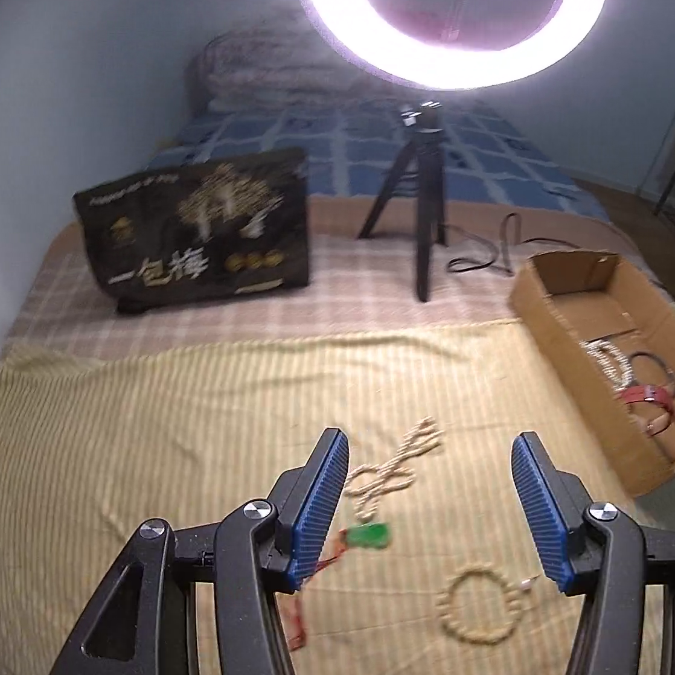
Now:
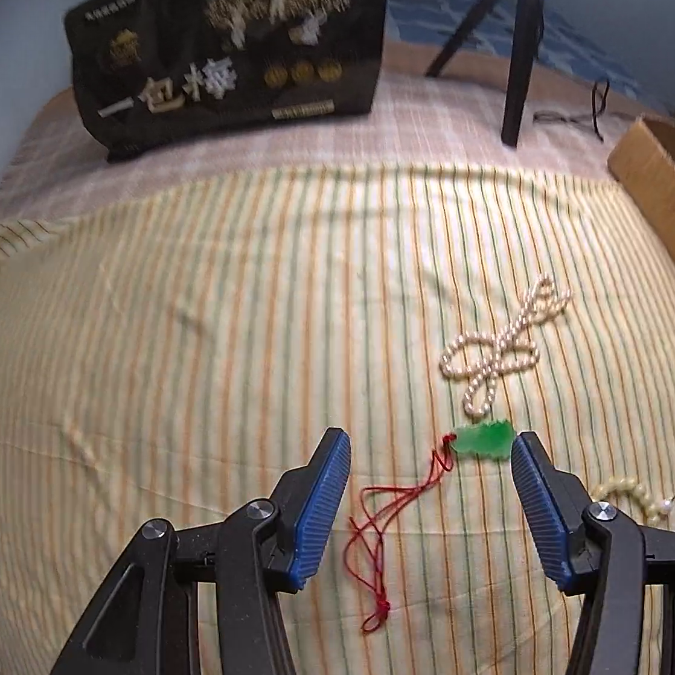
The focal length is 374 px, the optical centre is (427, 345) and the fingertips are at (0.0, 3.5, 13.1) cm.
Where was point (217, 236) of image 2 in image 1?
[201, 394]
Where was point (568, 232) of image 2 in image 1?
[453, 377]
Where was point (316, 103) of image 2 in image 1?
[267, 282]
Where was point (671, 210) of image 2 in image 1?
[553, 340]
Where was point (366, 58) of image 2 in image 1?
[299, 246]
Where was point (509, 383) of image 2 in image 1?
[390, 497]
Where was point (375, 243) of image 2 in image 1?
[304, 402]
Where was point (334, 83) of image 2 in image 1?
[278, 267]
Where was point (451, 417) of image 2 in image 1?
[347, 519]
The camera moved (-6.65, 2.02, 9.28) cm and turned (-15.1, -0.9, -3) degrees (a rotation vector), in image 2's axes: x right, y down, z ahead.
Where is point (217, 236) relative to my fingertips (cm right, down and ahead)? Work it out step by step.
Same point in image 1: (201, 394)
Lens distortion: too large to triangulate
Depth ≈ 17.8 cm
Right of the camera ≈ -11.7 cm
Down from the camera ≈ -6.0 cm
From the fingertips = (right, down, depth) - fingertips = (-11.7, -6.0, 17.8) - (0.0, 3.5, 13.1) = (-11.7, -9.5, 4.7) cm
Between the fingers? no
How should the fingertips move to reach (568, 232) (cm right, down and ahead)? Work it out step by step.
Same point in image 1: (453, 377)
Lens distortion: too large to triangulate
Depth ≈ 23.3 cm
Right of the camera ≈ 9.6 cm
Down from the camera ≈ -7.7 cm
From the fingertips = (right, down, depth) - fingertips = (9.6, -7.7, 23.3) - (0.0, 3.5, 13.1) = (9.6, -11.2, 10.2) cm
Between the fingers? no
